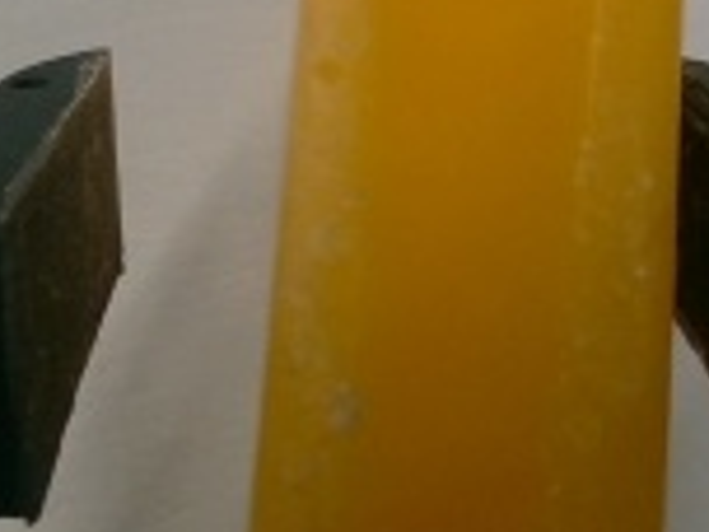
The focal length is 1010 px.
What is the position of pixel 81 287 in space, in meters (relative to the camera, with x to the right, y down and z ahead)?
(-0.025, 0.002, 0.094)

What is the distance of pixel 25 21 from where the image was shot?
0.449 ft

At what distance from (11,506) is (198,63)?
7.5 centimetres

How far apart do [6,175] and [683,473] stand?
99mm

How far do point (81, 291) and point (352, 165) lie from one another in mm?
34

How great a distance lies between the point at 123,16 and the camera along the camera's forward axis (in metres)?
0.14

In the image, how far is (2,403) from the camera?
0.08m

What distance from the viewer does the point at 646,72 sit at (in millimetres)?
75

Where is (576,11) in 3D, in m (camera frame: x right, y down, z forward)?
(0.017, -0.019, 0.075)

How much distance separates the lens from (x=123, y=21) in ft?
0.45

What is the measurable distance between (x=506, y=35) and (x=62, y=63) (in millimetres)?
49

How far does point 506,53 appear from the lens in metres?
0.07

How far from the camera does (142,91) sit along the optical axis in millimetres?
138

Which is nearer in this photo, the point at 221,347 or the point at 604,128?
the point at 604,128

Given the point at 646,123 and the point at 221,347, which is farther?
the point at 221,347

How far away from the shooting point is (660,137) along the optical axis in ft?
0.25

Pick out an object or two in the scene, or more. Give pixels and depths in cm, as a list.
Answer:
- bar (482, 245): 7.4 cm

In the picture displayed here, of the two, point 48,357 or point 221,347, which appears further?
point 221,347
